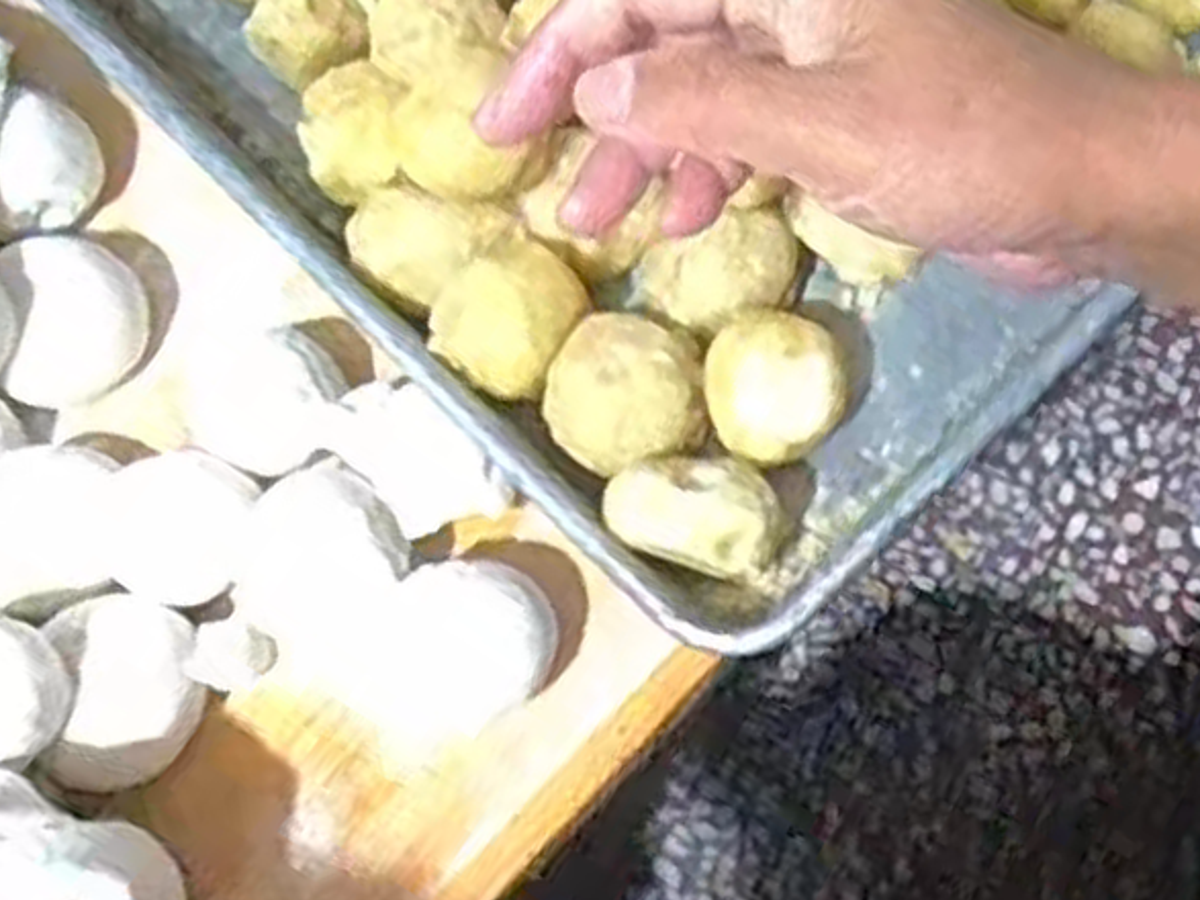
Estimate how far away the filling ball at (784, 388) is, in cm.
46.9
